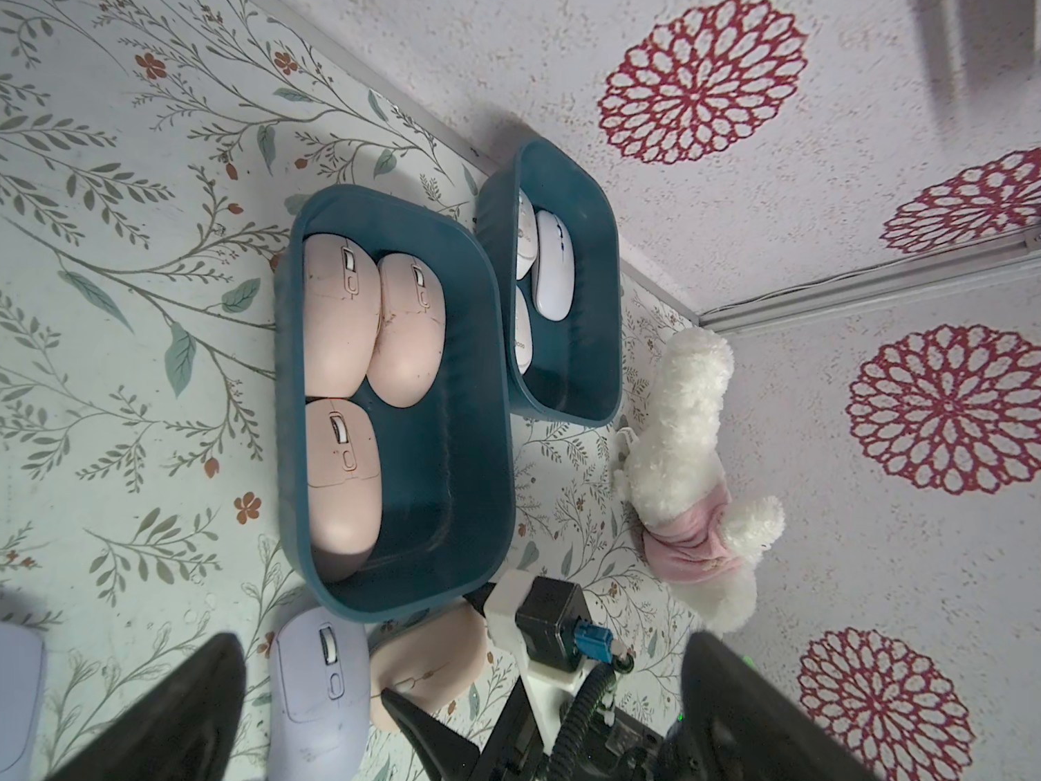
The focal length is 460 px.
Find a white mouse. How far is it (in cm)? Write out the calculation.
Pixel: (554, 274)
Edge pixels: (551, 319), (557, 218)
Size in pixels = √((557 − 551)² + (319 − 218)²) = 101 px
True size ≈ 10.7 cm
Depth = focal length × true size ÷ size in pixels = 460 × 10.7 ÷ 101 = 48.7 cm
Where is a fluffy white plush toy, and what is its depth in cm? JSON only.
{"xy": [711, 533], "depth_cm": 47.8}
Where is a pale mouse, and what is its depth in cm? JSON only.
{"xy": [412, 335], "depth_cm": 34.9}
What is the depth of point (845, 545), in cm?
65.1
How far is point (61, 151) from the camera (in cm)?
24.8
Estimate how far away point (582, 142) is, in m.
0.490
